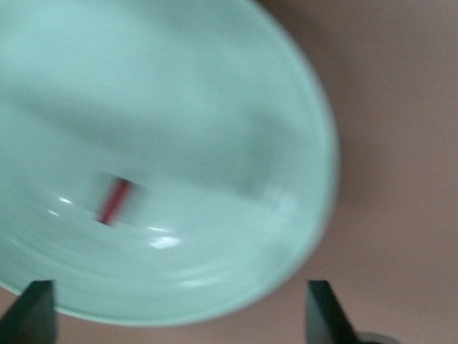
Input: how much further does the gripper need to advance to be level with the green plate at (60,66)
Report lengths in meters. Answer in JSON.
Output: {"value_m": 0.041}
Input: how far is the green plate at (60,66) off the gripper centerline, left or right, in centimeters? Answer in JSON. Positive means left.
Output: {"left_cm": 5.5}
